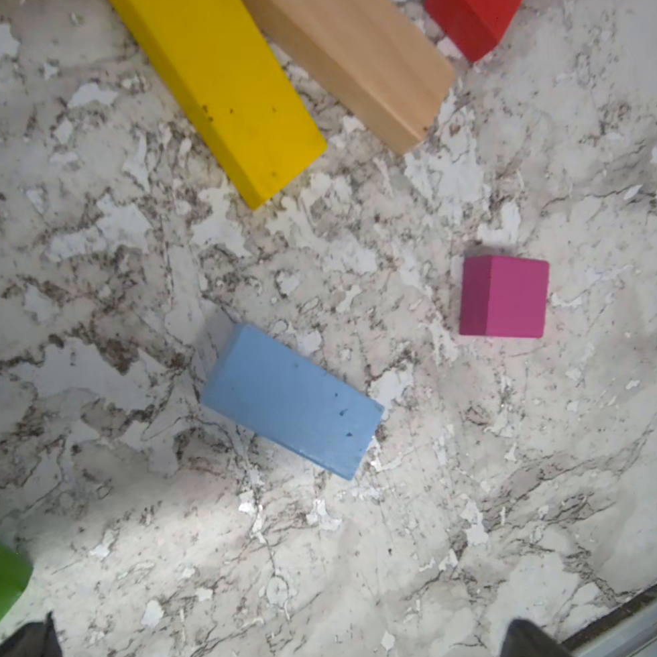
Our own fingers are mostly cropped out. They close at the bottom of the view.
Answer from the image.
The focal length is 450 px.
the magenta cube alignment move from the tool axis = right by 94 mm and up by 40 mm
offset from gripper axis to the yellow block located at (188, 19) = left by 24 mm and up by 118 mm
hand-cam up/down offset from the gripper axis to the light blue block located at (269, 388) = up by 18 mm
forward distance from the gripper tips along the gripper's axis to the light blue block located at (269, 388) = 73 mm
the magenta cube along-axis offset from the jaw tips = 113 mm
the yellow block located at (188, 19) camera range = 133 mm
